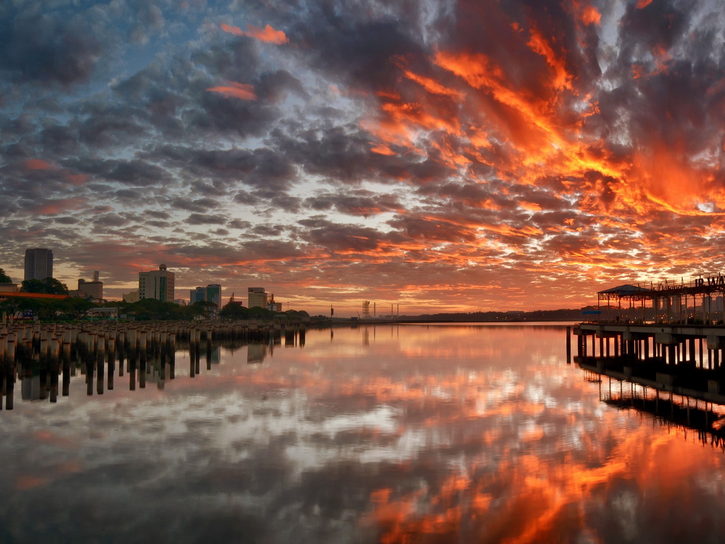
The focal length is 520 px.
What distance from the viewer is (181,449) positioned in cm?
1706

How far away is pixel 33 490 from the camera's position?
13389 millimetres

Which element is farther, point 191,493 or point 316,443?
point 316,443

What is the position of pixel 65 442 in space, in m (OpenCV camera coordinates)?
(-9.80, 5.70, 17.99)

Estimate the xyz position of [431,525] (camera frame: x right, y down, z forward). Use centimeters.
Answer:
(148, 534, 1075)

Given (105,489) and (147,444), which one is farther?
(147,444)

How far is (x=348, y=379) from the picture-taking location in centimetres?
3694

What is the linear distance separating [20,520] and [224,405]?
46.4ft

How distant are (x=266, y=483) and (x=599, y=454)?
10.5 metres

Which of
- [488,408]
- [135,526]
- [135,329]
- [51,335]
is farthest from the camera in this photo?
[135,329]

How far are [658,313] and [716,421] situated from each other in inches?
1395

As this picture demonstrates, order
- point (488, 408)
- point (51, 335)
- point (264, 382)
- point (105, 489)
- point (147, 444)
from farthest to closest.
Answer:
point (51, 335), point (264, 382), point (488, 408), point (147, 444), point (105, 489)

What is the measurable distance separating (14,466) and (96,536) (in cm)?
640

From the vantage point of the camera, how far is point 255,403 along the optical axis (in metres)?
26.1

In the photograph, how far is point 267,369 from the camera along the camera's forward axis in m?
43.5

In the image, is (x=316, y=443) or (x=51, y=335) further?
(x=51, y=335)

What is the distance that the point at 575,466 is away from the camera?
1486 centimetres

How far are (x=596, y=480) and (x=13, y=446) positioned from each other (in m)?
17.9

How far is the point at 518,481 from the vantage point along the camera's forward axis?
13.5 m

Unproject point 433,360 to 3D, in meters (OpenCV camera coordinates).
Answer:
(7.33, 9.11, 52.07)

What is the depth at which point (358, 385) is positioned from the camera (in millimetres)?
33781

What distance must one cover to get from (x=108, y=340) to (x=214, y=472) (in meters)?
40.2

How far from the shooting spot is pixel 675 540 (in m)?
9.93
